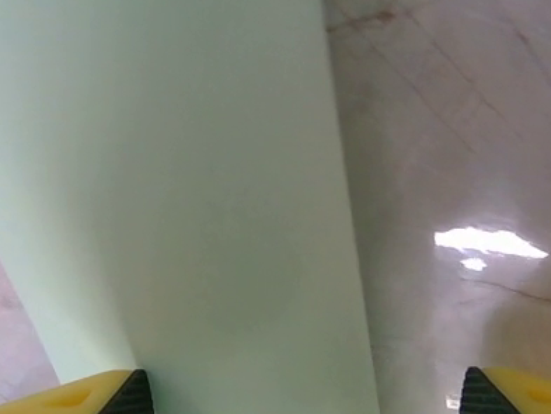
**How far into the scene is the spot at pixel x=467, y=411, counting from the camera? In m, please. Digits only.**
0.089

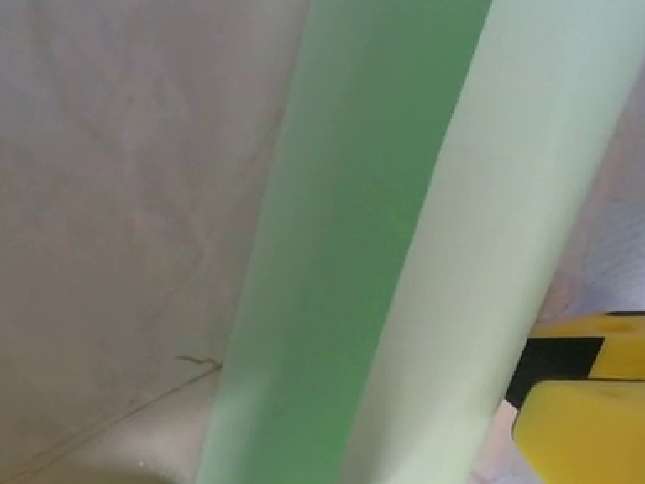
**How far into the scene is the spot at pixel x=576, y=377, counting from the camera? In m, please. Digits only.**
0.161

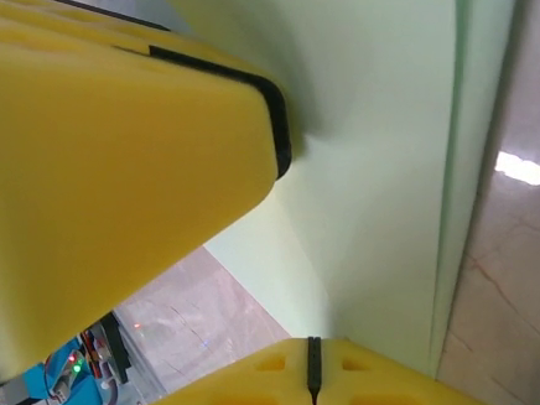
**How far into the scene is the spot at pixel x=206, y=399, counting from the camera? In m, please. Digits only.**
0.070

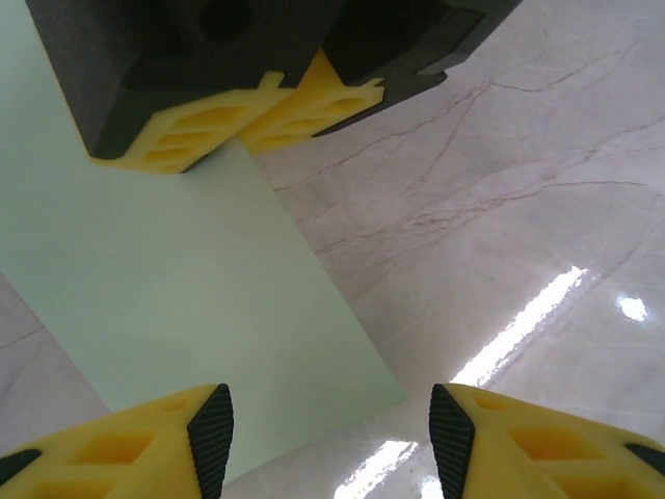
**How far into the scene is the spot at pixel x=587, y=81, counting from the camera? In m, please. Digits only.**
0.128

